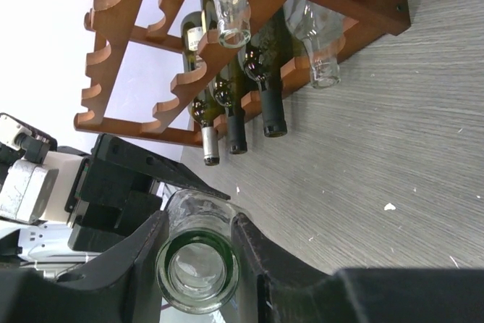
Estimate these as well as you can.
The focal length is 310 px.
1. Which half of the photo could be discarded by mistake without losing the part of the wine rack seen at (375, 17), right or left?
left
2. If the camera pans right, will the wine rack seen at (375, 17) drift toward the middle of the frame?
yes
